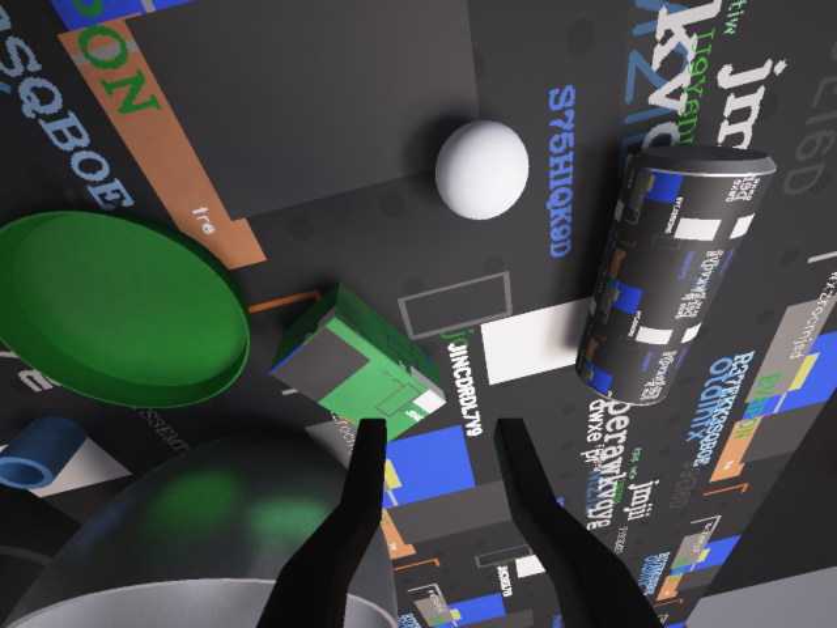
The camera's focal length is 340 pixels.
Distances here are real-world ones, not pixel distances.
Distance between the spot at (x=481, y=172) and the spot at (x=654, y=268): 9.5 centimetres
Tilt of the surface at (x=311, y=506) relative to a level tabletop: 79°
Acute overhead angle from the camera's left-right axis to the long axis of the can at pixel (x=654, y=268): 88°
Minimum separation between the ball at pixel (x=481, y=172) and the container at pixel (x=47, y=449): 27.0 centimetres
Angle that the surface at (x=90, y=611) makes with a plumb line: 11°
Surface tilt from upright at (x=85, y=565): 2°
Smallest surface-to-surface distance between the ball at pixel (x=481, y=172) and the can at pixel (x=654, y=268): 5.0 centimetres
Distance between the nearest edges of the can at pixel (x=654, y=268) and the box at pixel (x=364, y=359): 8.8 centimetres
